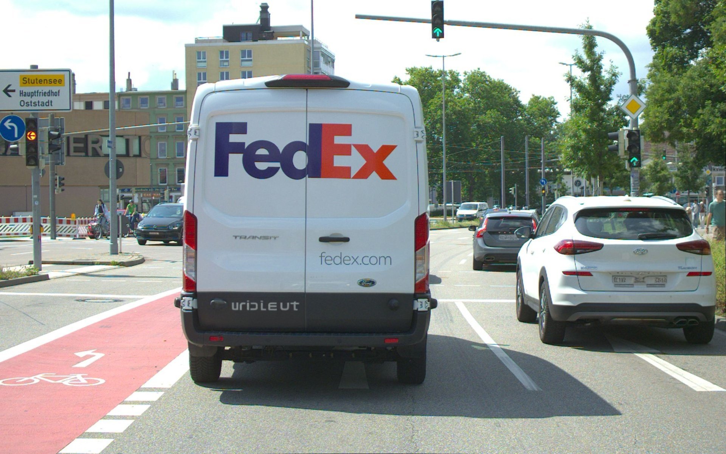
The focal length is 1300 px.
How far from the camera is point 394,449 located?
26.9 feet

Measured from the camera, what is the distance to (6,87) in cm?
2892

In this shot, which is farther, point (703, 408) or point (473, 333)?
point (473, 333)

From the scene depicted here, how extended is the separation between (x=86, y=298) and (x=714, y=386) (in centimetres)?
1182

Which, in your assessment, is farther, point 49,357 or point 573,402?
point 49,357

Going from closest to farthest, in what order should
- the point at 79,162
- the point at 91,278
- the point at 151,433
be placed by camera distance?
the point at 151,433
the point at 91,278
the point at 79,162

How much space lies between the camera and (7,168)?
251 feet

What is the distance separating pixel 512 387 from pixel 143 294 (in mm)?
11884

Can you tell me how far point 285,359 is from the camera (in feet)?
35.5

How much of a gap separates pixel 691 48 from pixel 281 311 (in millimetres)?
57774

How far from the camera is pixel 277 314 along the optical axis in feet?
32.2

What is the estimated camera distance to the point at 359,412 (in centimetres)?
962

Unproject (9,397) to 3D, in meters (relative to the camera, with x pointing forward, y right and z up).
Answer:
(10.17, -2.76, -1.36)

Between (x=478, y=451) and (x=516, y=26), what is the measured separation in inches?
815

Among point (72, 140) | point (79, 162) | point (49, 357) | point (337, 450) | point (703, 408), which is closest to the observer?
point (337, 450)

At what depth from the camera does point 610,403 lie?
1028 centimetres

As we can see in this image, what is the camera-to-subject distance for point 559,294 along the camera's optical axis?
14100mm

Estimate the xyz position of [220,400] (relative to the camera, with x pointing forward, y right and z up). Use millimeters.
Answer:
(10142, -1095, -1386)

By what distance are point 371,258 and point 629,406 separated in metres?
2.33

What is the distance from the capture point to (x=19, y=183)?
252 feet

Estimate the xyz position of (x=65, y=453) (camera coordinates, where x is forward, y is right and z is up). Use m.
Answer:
(7.85, -1.79, -1.39)

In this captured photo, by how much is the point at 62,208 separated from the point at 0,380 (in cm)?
6902

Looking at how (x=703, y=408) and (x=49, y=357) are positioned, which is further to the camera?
(x=49, y=357)
